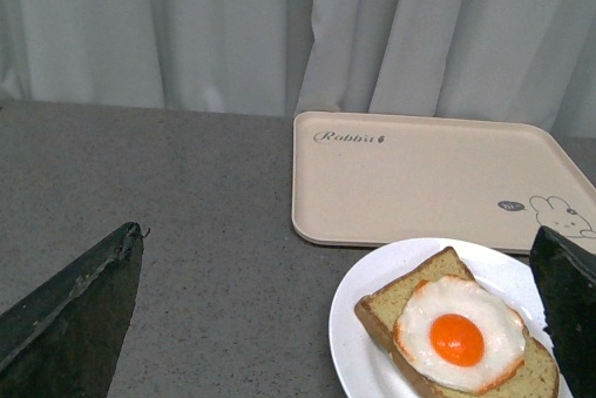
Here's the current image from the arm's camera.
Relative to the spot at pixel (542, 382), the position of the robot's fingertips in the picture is higher.
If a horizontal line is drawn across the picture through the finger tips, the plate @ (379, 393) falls below it.
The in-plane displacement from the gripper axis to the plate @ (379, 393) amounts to 5.5 cm to the right and 25.3 cm down.
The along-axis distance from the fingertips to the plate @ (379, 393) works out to 12.6 cm.
